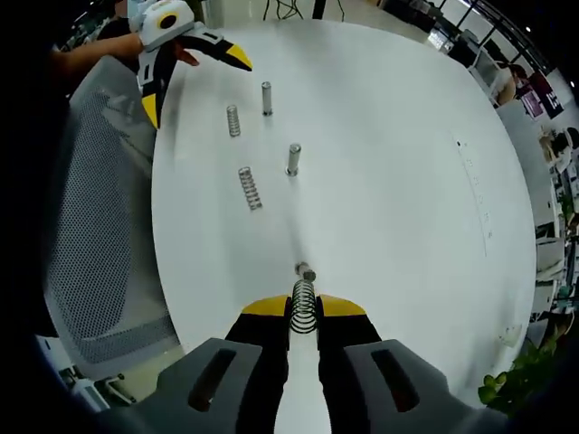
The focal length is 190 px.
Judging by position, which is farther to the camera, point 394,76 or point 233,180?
point 394,76

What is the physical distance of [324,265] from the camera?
0.709ft

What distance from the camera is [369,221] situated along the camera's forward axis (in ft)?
0.762

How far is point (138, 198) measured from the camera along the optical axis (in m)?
0.220

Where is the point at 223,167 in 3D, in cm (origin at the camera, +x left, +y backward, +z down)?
(9.6, -23.1, -6.0)

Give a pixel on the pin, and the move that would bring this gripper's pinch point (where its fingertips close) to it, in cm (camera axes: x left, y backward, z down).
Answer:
(308, 270), offset (-0.8, -8.2, 0.3)

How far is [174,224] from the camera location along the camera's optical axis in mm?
211

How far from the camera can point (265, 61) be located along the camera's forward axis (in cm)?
28.4

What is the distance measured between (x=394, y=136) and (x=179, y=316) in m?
0.415

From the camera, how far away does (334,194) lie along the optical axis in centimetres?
23.5

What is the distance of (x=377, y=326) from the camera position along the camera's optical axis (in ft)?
0.668

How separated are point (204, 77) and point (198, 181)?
23.0 cm

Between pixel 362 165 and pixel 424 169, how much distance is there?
122mm

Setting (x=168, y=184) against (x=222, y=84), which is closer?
(x=168, y=184)

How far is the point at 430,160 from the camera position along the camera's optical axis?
26.8 centimetres

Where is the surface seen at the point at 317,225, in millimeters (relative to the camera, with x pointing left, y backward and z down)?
(-24, -225, 14)

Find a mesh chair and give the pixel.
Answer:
[90,208]

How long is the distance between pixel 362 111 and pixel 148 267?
411 mm

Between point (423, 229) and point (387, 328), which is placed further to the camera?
point (423, 229)
